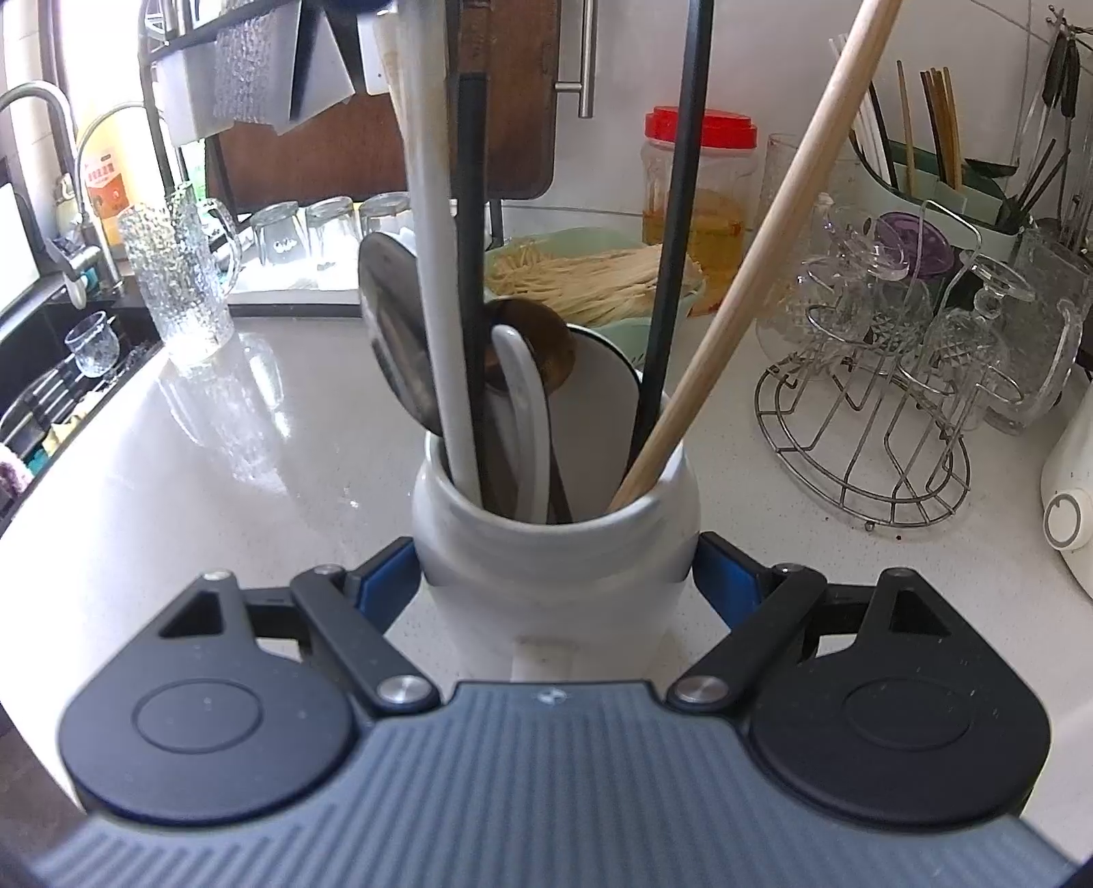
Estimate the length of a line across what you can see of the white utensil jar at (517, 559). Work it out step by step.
True size ~ 6.4 cm
Edges: (418, 555), (689, 568)
Size in the image = sqrt((689 - 418)**2 + (568 - 555)**2) = 271 px
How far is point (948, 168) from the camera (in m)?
0.283
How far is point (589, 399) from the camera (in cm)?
12.2
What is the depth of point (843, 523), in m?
0.251
